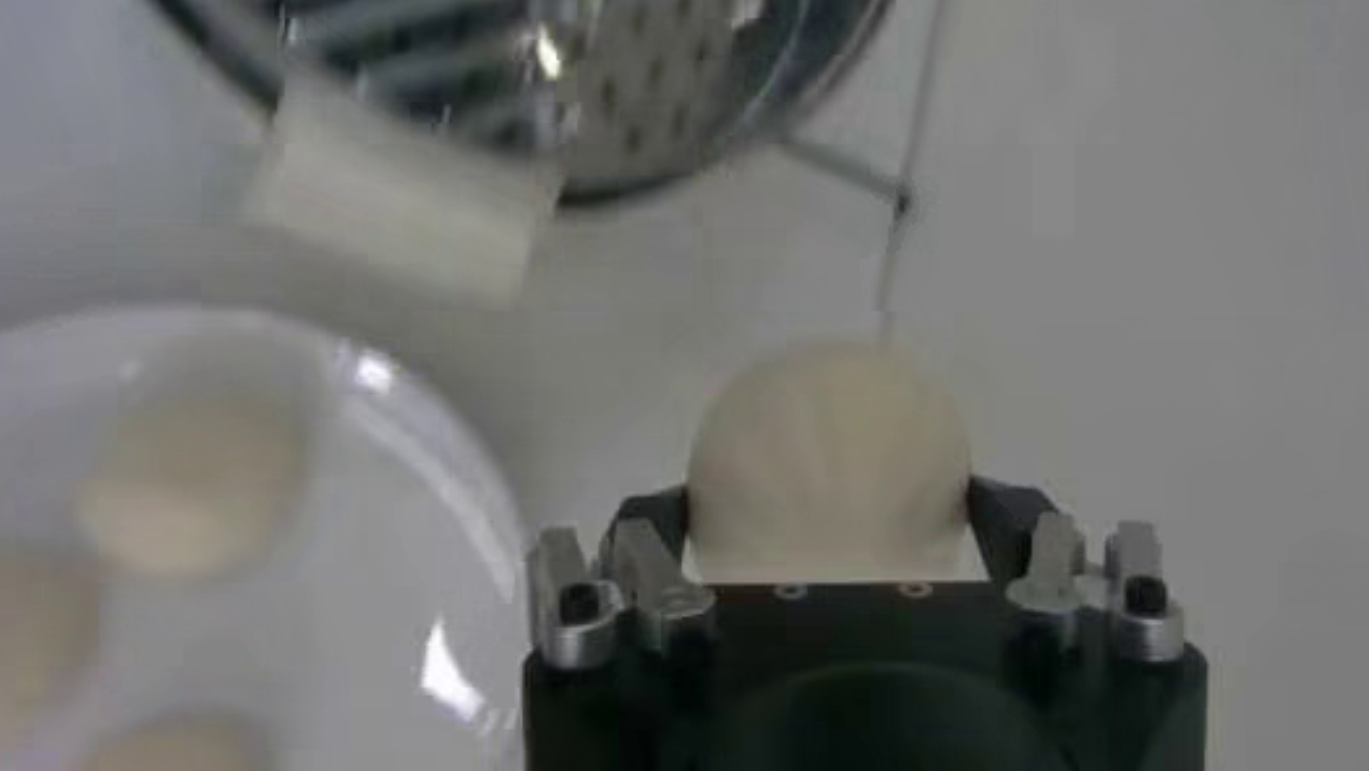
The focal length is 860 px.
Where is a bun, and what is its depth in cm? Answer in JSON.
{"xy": [832, 456], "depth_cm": 22.3}
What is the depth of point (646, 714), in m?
0.14
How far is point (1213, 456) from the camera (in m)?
0.67
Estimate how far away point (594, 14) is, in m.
0.36
